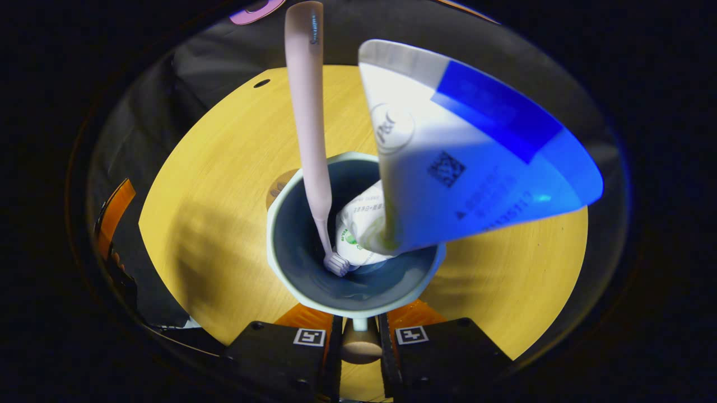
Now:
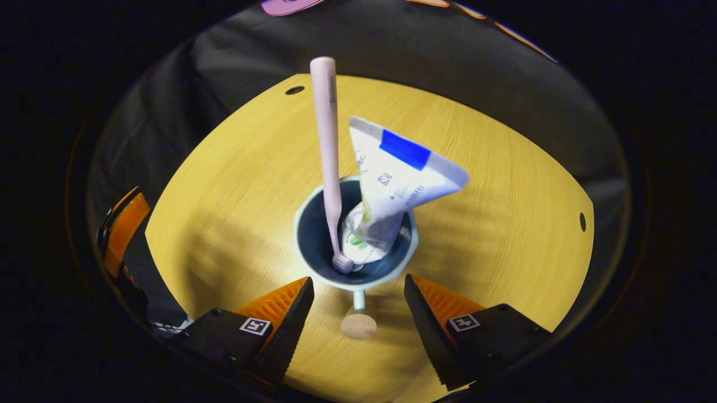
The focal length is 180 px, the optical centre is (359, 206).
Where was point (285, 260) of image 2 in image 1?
hidden
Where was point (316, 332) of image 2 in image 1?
hidden
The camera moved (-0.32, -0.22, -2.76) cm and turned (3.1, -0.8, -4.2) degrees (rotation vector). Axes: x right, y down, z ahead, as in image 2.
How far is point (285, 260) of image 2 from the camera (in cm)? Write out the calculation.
Same point in image 1: hidden, so can't triangulate
Depth by eye ≈ 22.1 cm
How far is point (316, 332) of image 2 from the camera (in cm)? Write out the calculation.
Same point in image 1: hidden, so can't triangulate
Depth by eye ≈ 17.8 cm
